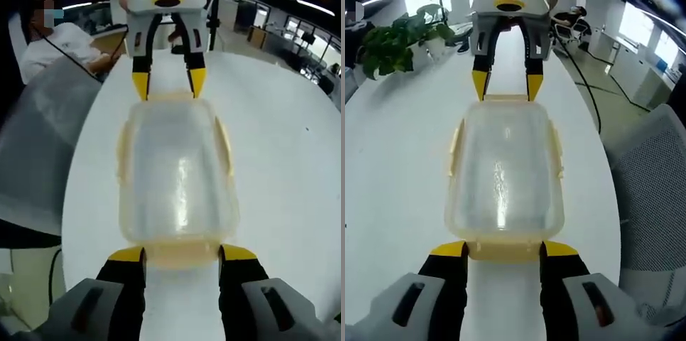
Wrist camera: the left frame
Tell me how far into the scene the spot at [233, 224] sits, measured from the camera.
Options: 28.6cm | 19.1cm
19.1cm
Distance, the spot at [138, 140] to the spot at [233, 224]?
Options: 18.5cm | 29.5cm | 47.0cm | 11.6cm
18.5cm
Tell me which of the spot at [218, 60] and the spot at [112, 247] is more distant from the lens.
Options: the spot at [218, 60] | the spot at [112, 247]
the spot at [218, 60]
What is the depth value of the spot at [237, 205]?
Options: 35.9cm | 20.8cm | 12.1cm
20.8cm
Tell me the distance from the viewpoint to the spot at [64, 169].
Options: 26.2cm | 15.9cm | 43.0cm
26.2cm
